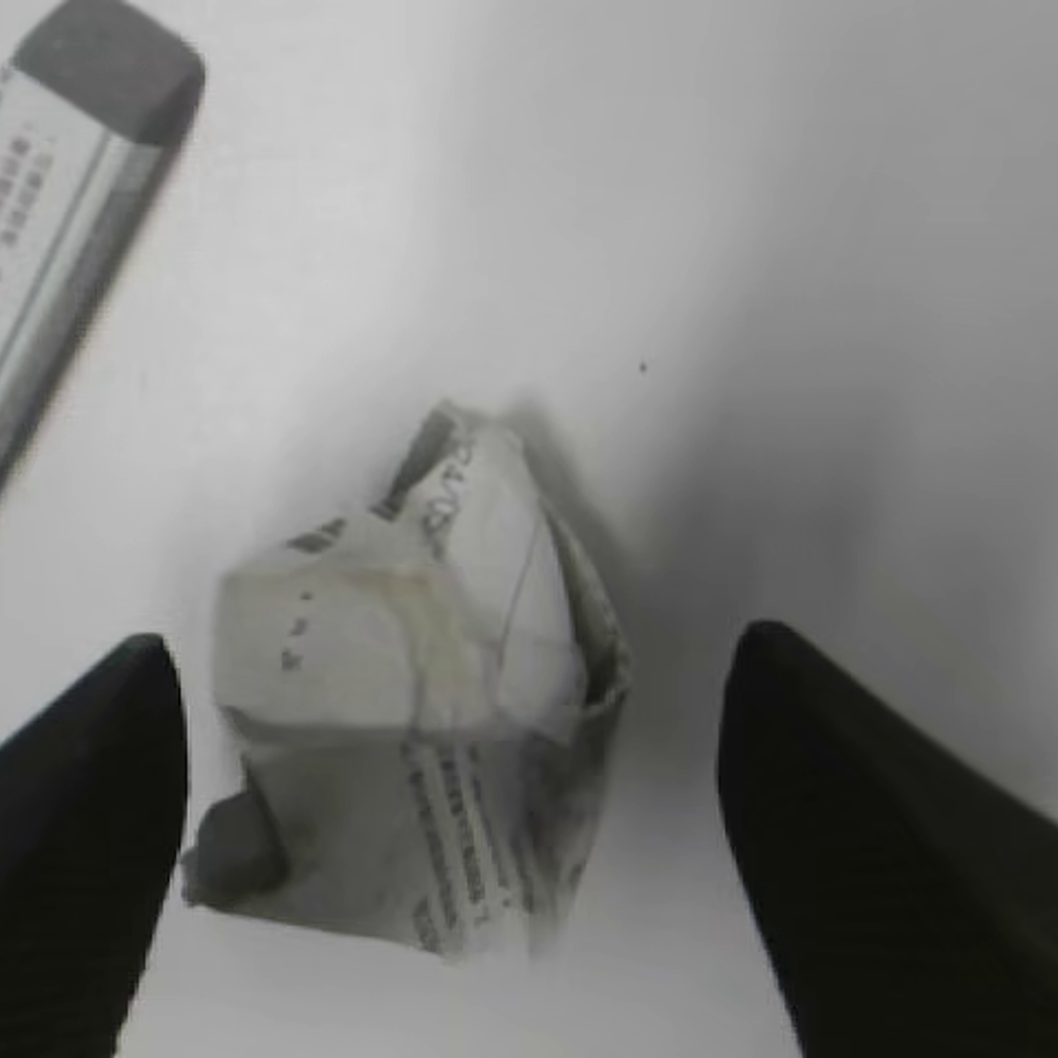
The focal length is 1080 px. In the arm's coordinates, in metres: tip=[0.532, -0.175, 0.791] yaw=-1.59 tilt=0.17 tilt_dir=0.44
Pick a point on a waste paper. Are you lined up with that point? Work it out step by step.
Waste paper: pixel (422, 730)
Going straight down, the gripper lands at: (456, 715)
Offset right in the image: about -0.002 m
Offset up in the image: about 0.007 m
Image right, in the arm's axes = (cos(yaw), sin(yaw)) = (cos(-1.59), sin(-1.59)) = (-0.019, -1.000)
Image up, in the arm's axes = (-sin(yaw), cos(yaw)) = (1.000, -0.019)
Move = offset right * image right + offset up * image up = -0.002 * (-0.019, -1.000) + 0.007 * (1.000, -0.019) = (0.007, 0.002) m
Goal = tip + move = (0.532, -0.175) + (0.007, 0.002) = (0.539, -0.173) m
Length of the move = sqrt(0.007^2 + 0.002^2) = 0.007 m
Lined up (within 0.02 m)? 0.007 < 0.02, so yes
